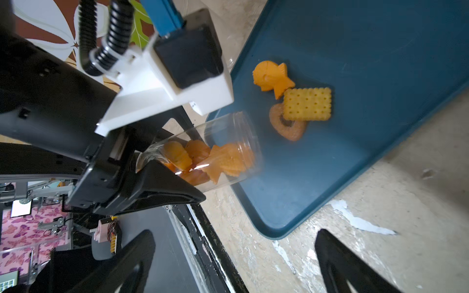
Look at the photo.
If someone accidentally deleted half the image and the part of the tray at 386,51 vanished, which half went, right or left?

Right.

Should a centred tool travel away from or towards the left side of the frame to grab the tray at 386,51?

Away from.

